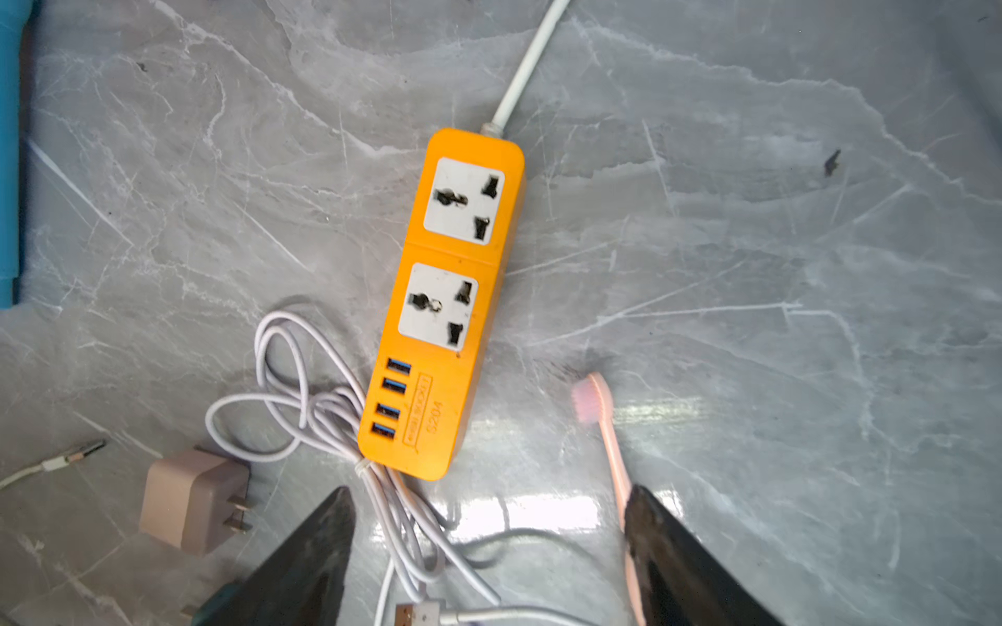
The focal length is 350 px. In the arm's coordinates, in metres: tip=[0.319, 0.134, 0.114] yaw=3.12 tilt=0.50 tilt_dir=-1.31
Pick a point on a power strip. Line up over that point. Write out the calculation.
Power strip: at (476, 357)
Where the gripper would land: (520, 406)
Gap right in the image: about -0.019 m
Gap up in the image: about 0.029 m
Image right, in the arm's axes = (cos(yaw), sin(yaw)) = (cos(3.12), sin(3.12)) = (-1.000, 0.022)
Image up, in the arm's axes = (-sin(yaw), cos(yaw)) = (-0.022, -1.000)
Move = gap right * image right + gap up * image up = -0.019 * (-1.000, 0.022) + 0.029 * (-0.022, -1.000) = (0.018, -0.029) m
New position = tip + move = (0.319, 0.134) + (0.018, -0.029) = (0.337, 0.105) m
Length of the move = sqrt(0.018^2 + (-0.029)^2) = 0.034 m
Lined up before moving (within 0.02 m)? 0.034 >= 0.02, so no
